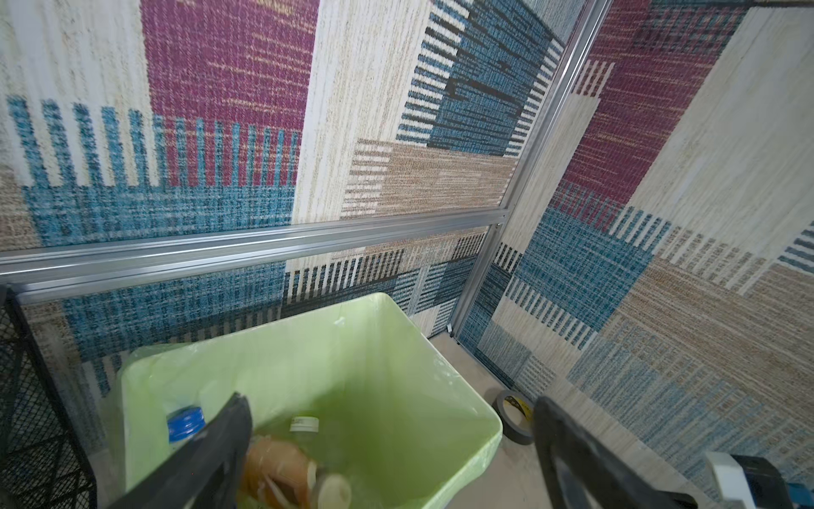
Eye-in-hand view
From the camera's view, the hand is located, with respect to the brown bottle, on the right.
To line up with the gripper, the bin near column 343, row 363 must be moved to the right in this image.
Vertical direction in the photo, the bin near column 343, row 363 to the brown bottle: down.
